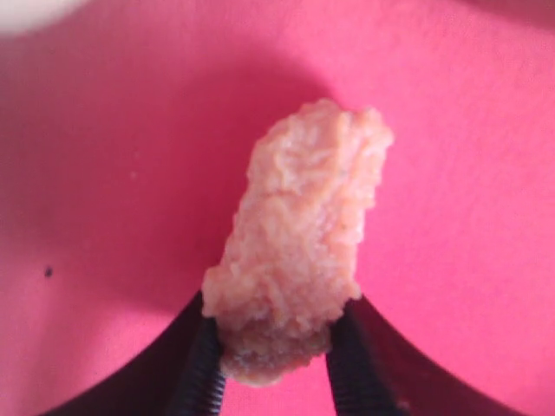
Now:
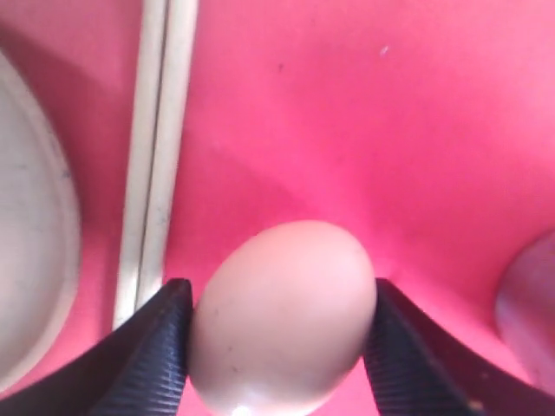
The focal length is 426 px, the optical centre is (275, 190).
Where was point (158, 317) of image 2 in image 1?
on the gripper
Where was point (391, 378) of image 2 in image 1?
on the gripper
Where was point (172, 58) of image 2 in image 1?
out of view
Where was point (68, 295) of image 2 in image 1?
out of view
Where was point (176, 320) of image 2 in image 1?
on the gripper
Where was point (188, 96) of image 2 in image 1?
out of view
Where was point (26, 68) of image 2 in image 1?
out of view
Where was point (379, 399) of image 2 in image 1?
on the gripper
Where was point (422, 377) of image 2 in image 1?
on the gripper
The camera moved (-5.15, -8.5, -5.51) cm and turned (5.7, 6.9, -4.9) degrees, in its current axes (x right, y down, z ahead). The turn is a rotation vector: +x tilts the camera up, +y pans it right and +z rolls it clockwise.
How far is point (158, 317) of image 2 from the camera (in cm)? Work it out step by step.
Same point in image 1: it moves with the camera, so can't triangulate
Estimated depth ≈ 9.2 cm
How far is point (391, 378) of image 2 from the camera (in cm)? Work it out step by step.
Same point in image 1: it moves with the camera, so can't triangulate
Estimated depth ≈ 9.2 cm
